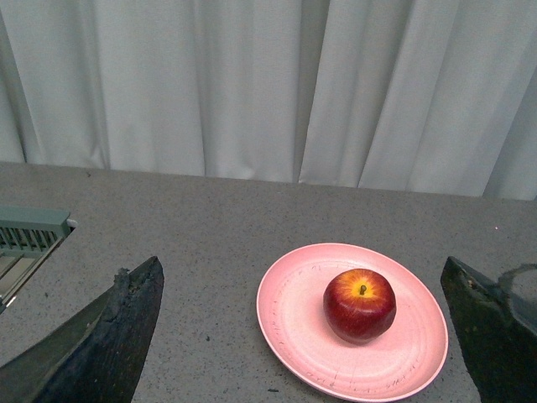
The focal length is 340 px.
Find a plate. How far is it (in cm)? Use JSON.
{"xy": [387, 369], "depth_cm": 36.4}
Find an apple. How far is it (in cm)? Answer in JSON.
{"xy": [358, 298], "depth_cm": 36.1}
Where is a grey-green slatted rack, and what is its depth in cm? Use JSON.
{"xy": [30, 231], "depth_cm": 57.6}
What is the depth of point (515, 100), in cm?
59.6
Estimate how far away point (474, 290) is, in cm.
8.5
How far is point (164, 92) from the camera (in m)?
0.629
